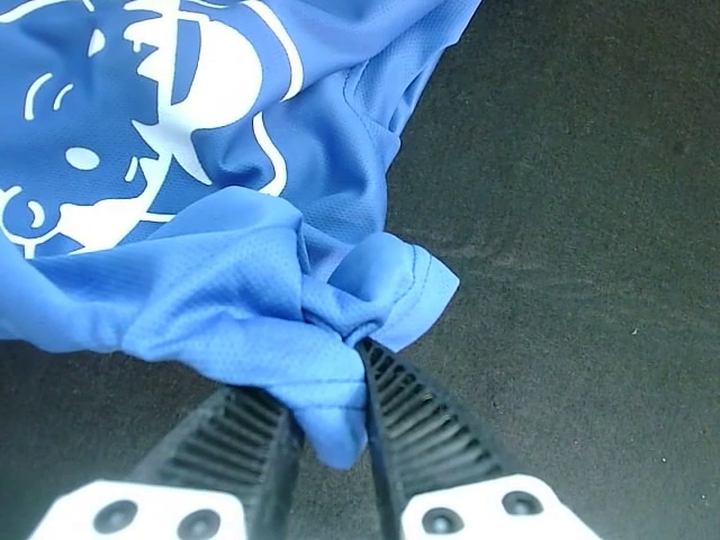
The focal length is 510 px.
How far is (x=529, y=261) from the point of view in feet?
0.762

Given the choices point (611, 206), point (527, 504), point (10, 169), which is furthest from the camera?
point (611, 206)

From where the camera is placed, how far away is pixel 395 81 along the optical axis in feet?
0.647

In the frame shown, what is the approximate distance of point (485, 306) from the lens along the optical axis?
22.9cm

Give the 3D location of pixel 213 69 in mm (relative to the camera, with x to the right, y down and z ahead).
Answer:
(-56, -71, 179)

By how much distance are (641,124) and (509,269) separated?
0.096m

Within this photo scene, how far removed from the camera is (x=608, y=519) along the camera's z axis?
9.45 inches

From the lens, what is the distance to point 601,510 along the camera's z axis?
23.9cm

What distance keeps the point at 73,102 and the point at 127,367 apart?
101 millimetres

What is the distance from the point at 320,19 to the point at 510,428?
188 millimetres

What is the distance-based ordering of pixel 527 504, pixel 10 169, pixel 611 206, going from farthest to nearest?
pixel 611 206, pixel 10 169, pixel 527 504

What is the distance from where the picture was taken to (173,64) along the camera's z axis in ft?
0.584

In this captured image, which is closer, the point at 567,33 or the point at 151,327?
the point at 151,327

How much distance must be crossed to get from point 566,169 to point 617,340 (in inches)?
3.30

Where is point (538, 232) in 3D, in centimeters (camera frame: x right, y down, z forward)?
(7.6, -1.8, 23.3)

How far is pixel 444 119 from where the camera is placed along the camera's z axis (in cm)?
22.5

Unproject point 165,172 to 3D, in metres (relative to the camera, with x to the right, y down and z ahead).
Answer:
(-0.074, -0.035, 0.182)

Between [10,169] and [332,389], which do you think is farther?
[10,169]

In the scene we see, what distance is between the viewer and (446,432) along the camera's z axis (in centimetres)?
9.4

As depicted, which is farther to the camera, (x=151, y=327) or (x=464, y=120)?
(x=464, y=120)

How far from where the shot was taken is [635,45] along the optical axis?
0.242 metres

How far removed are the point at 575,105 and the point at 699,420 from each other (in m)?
0.164

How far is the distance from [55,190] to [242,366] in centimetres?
12.1
